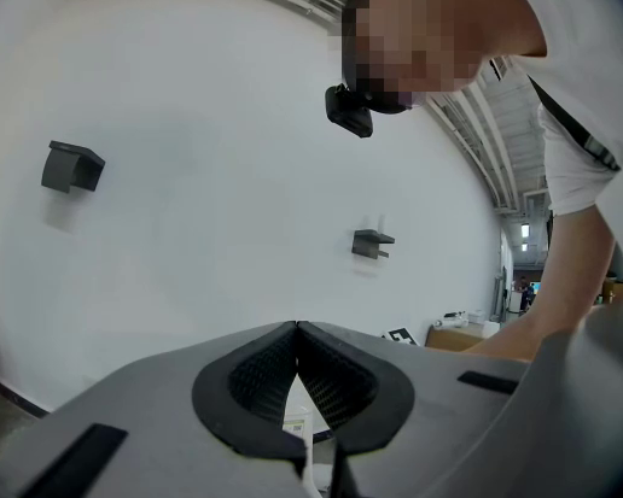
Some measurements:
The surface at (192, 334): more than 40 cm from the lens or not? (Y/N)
Y

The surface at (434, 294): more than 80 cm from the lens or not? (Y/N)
Y

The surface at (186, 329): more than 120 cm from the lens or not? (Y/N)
N

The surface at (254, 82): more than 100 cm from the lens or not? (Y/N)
N

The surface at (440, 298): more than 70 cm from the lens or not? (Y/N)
Y

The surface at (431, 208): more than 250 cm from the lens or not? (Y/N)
N

